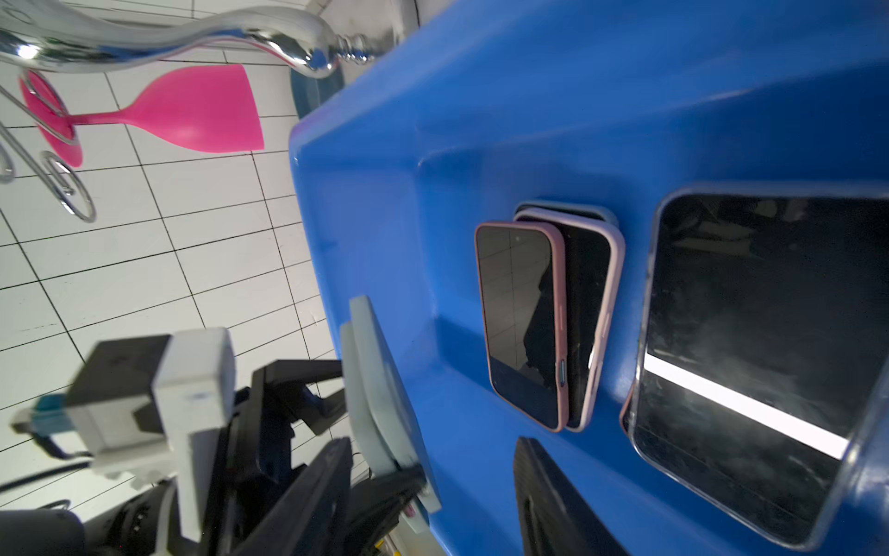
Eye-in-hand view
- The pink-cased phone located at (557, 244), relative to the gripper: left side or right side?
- Relative to the gripper, the pink-cased phone located at (557, 244) is on the right.
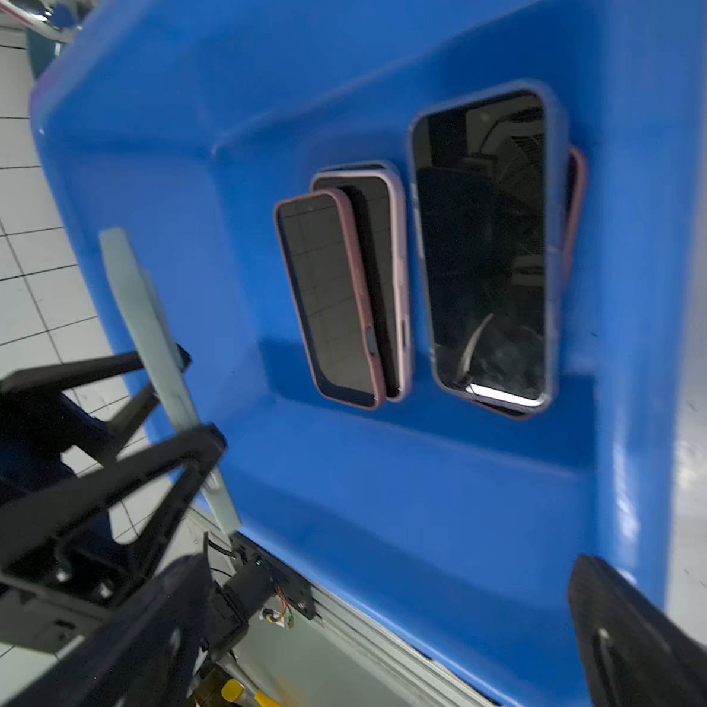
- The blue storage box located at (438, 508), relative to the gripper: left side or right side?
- Relative to the gripper, the blue storage box located at (438, 508) is on the right.
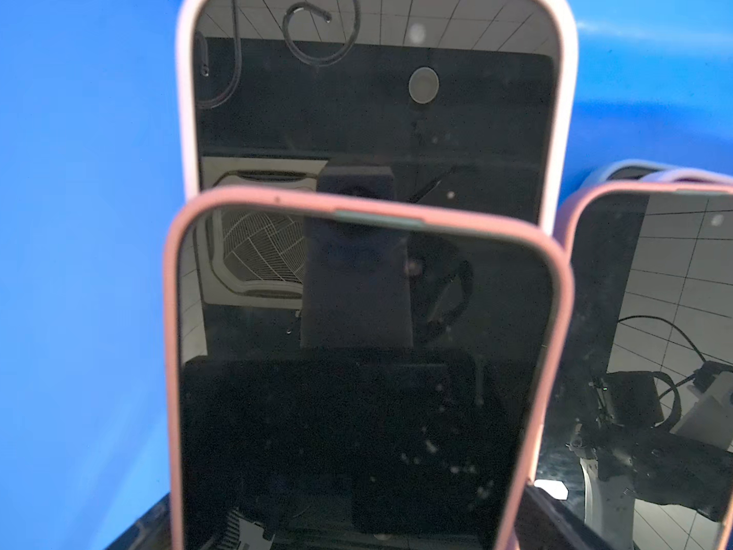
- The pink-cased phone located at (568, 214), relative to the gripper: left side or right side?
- Relative to the gripper, the pink-cased phone located at (568, 214) is on the right.
